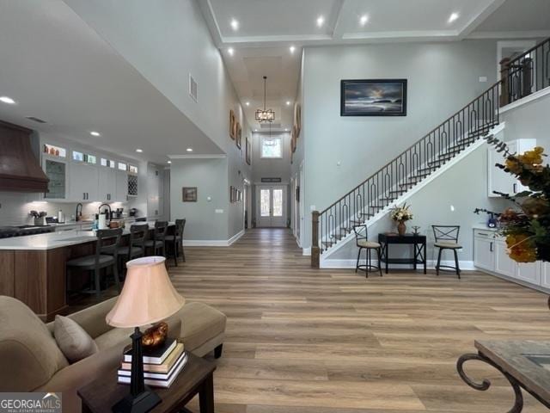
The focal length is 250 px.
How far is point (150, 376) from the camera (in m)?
1.176
